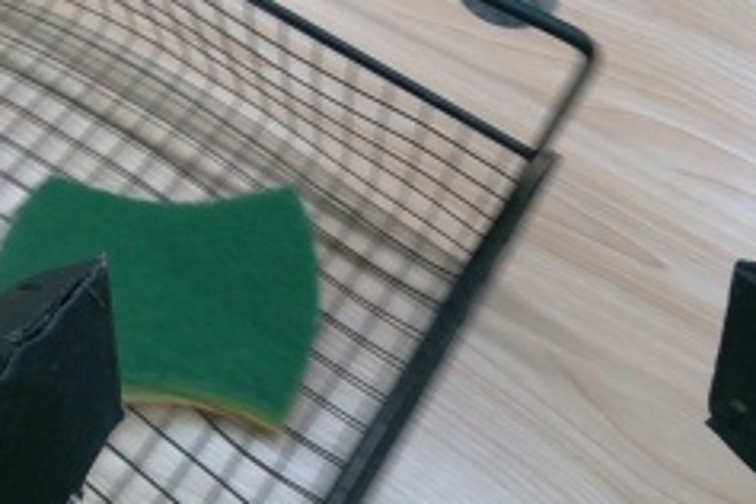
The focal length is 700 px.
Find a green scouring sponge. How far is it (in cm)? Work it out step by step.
Location: (215, 272)
Edge pixels: (2, 252), (317, 317)
Apparent span = √((317 - 2)² + (317 - 252)²) = 322 px
Physical span ≈ 9.8 cm
Depth = focal length × physical span / apparent span = 700 × 9.8 / 322 = 21.3 cm
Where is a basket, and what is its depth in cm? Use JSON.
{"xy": [97, 65], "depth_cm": 27.7}
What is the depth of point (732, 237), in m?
0.271
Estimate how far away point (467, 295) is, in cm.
24.5
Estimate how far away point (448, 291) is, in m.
0.247
